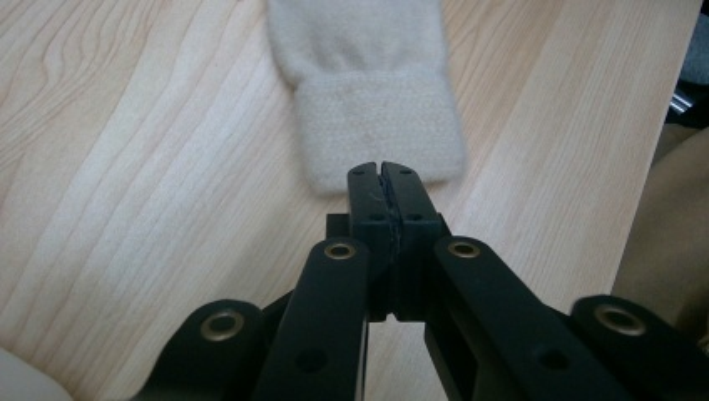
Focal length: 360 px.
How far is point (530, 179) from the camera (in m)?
0.181
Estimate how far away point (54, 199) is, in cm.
14.6
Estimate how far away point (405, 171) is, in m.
0.111
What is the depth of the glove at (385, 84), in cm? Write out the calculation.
Actual span: about 7.2 cm
Endpoints: (297, 100), (445, 74)
Span in the image = sqrt((445 - 297)^2 + (100 - 74)^2) = 150 px
Depth = focal length * actual span / span in the image = 360 * 7.2 / 150 = 17.3 cm
